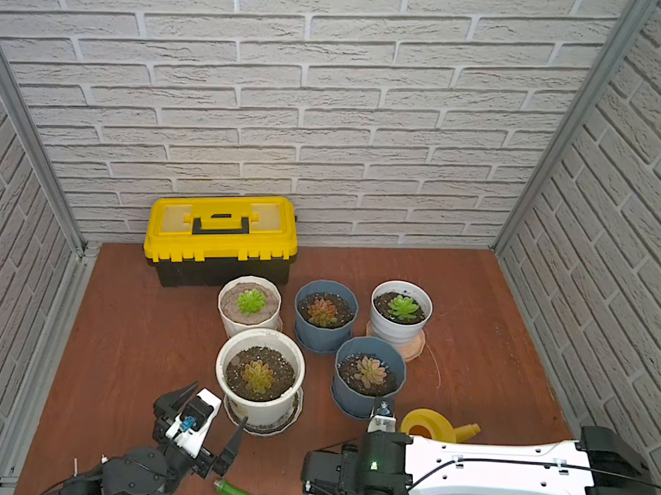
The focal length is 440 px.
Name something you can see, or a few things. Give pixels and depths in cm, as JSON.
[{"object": "small white faceted pot", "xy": [244, 303], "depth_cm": 94.9}, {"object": "yellow black plastic toolbox", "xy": [206, 247], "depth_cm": 101.8}]
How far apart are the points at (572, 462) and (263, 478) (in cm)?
54.3
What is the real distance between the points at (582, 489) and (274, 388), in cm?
52.3
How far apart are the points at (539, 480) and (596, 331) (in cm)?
61.5
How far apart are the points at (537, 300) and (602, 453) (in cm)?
77.0
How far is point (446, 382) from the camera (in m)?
0.975
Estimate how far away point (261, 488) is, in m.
0.835
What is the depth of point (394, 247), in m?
1.262
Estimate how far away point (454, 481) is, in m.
0.485
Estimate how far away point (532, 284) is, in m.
1.127
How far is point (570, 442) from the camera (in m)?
0.455
